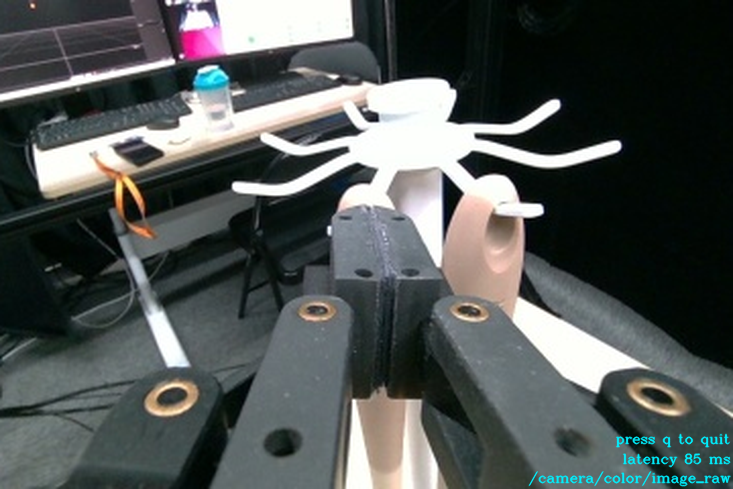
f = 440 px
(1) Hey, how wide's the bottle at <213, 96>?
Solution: approx. 8.4 centimeters
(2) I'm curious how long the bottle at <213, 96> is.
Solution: approx. 15.9 centimeters
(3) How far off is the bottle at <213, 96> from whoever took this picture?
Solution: approx. 115.7 centimeters
